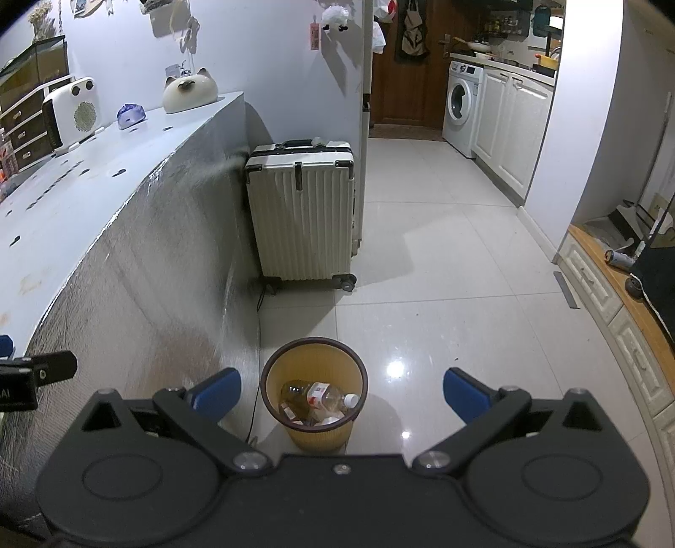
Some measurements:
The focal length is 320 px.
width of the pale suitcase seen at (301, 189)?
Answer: Approximately 34.2 centimetres.
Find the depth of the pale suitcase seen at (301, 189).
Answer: It's 94.2 centimetres away.
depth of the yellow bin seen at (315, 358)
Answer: Somewhere near 81.2 centimetres.
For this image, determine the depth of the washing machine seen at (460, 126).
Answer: The depth is 234.6 centimetres.
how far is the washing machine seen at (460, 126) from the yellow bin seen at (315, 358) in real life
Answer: Around 248.7 centimetres, point to point.
